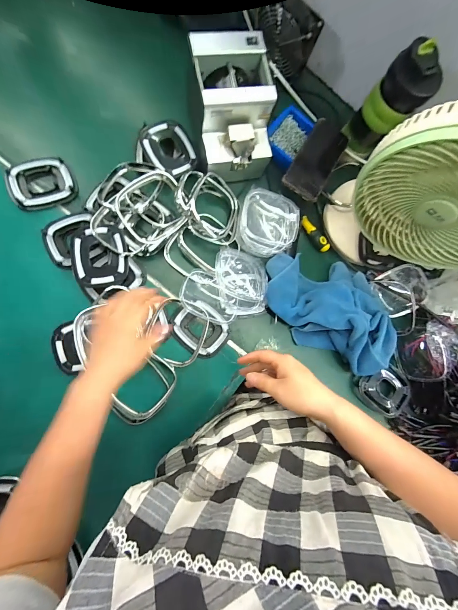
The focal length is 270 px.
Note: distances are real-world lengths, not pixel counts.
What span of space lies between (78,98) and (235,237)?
2.030 ft

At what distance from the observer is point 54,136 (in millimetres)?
709

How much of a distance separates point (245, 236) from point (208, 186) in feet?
0.411

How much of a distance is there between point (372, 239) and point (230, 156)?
29.1 cm

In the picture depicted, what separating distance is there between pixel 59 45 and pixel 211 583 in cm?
103.9

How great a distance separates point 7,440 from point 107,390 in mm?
336

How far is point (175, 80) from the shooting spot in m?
0.819

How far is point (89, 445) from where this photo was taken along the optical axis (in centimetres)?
33.8

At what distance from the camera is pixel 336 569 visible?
0.595 feet

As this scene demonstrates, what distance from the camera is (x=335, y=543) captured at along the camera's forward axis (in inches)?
7.76

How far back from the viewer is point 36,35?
0.639 meters

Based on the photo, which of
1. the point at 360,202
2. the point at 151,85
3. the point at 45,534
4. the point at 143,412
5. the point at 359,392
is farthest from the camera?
the point at 151,85

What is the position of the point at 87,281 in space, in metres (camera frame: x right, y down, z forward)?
(-0.252, -0.042, 0.490)

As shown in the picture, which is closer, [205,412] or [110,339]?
[110,339]

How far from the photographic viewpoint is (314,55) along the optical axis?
1.939 ft

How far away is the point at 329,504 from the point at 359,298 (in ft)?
1.306

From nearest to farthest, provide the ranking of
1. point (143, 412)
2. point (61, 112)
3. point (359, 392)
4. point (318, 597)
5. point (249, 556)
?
point (318, 597), point (249, 556), point (143, 412), point (359, 392), point (61, 112)

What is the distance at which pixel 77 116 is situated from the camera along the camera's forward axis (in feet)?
2.423

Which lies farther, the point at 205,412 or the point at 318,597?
the point at 205,412

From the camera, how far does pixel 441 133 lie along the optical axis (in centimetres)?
29.7

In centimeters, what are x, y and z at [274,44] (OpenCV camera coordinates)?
(9.3, -53.0, 55.7)

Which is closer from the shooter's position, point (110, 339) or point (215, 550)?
point (215, 550)

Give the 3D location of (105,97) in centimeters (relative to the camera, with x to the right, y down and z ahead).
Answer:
(-34.7, -58.3, 76.8)
